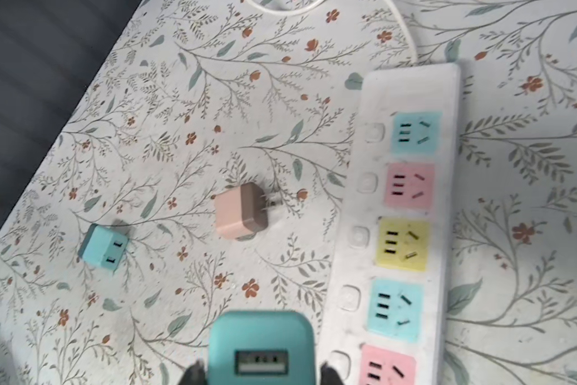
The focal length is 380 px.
Between the beige plug and the small teal cube at (103, 247), which has the smaller pixel column number, counting from the image's left edge: the beige plug or the small teal cube at (103, 247)?
A: the small teal cube
B: the beige plug

A

In the horizontal range covered by the beige plug and the small teal cube at (103, 247), is the beige plug at the left or right end?
A: left
B: right

B

